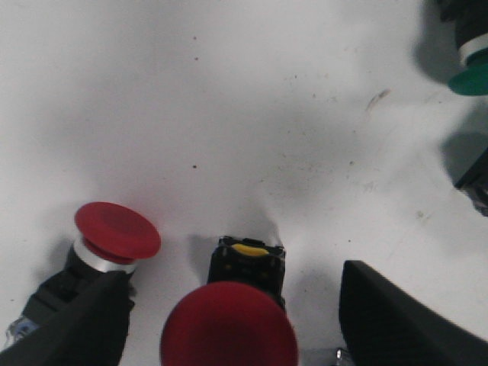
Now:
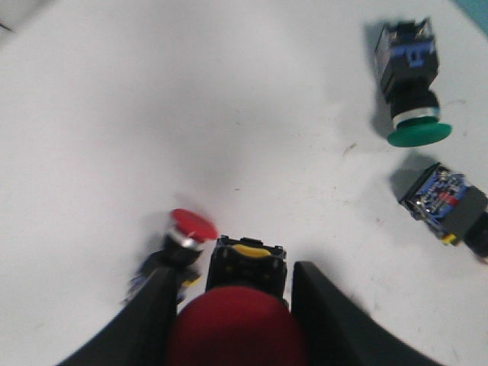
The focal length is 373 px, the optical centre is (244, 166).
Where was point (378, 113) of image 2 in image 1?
[427, 38]
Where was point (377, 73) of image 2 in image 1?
out of view
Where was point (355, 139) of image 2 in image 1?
[388, 83]
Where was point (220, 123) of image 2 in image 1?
[165, 57]
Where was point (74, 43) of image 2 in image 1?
out of view
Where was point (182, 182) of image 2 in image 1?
[106, 156]
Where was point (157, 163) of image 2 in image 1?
[63, 125]
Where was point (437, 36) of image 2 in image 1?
out of view
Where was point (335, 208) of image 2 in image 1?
[352, 196]
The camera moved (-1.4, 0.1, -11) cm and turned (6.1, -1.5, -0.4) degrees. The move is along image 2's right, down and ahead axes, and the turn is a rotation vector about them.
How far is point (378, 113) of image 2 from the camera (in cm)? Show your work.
Match in image 1: (427, 38)
Lens distortion: small
Corrected for the turn = (427, 38) rotated by (-6.1, 1.5, 0.4) degrees = (434, 81)
Disparity in x = 434 - 378 = 56 px
Pixels from centre = 434 - 244 = 190 px
Depth = (focal length * move right - pixels from centre * move ahead) / disparity = (373 * (-1.4) - 190 * (-11)) / 56 = (-522.2 - (-2090)) / 56 = 1567.8 / 56 = 28.0 cm
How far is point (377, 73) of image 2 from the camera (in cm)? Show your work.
Match in image 1: out of view, so can't triangulate
Depth by eye ≈ 28.1 cm
